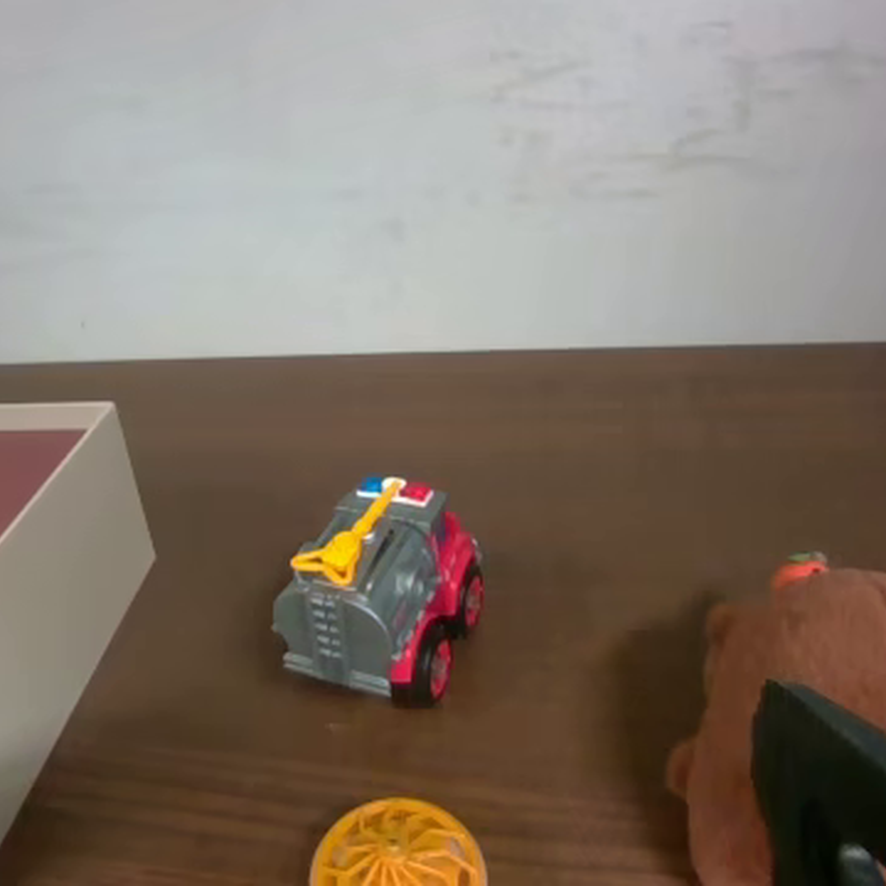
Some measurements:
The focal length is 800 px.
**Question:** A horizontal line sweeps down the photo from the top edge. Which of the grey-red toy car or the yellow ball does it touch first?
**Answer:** the grey-red toy car

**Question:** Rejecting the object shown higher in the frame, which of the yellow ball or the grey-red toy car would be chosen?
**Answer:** the yellow ball

